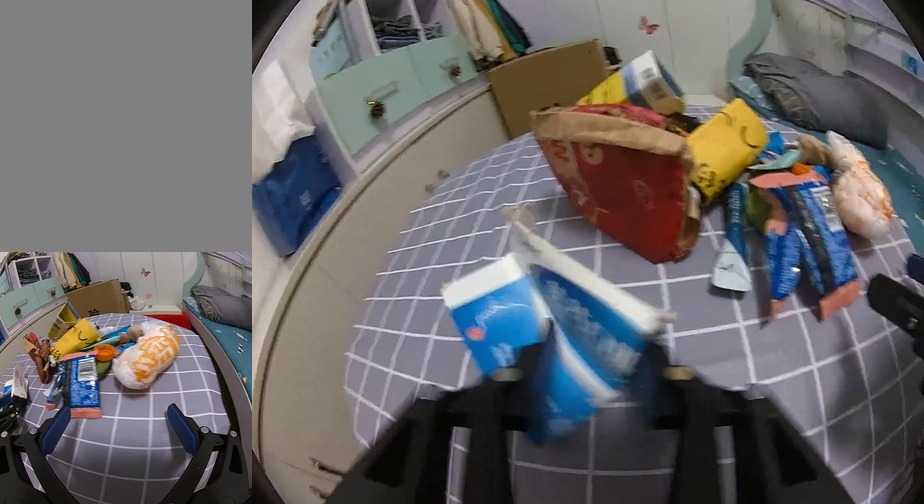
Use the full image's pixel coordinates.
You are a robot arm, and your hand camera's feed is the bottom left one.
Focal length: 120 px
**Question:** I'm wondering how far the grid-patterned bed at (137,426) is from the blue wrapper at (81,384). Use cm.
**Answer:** Roughly 8.0 centimeters.

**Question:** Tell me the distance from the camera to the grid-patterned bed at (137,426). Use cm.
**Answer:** Around 11.9 centimeters.

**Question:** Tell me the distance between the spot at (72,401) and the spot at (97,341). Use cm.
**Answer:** Somewhere around 11.8 centimeters.

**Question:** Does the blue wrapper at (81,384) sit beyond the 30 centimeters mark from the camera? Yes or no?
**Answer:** no

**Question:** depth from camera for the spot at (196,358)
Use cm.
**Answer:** 17.1 centimeters or so.

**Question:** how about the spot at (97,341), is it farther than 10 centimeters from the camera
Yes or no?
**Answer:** yes

